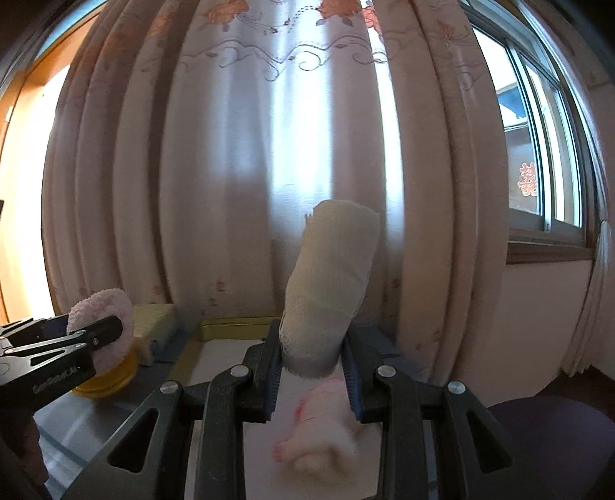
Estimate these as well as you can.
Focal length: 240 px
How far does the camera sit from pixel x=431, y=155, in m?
0.250m
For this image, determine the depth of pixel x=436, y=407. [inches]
2.4in
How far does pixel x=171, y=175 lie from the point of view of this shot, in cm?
31.7cm
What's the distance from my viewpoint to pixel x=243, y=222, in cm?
35.0cm
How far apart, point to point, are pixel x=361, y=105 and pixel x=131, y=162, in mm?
395mm
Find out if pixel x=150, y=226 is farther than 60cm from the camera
nope
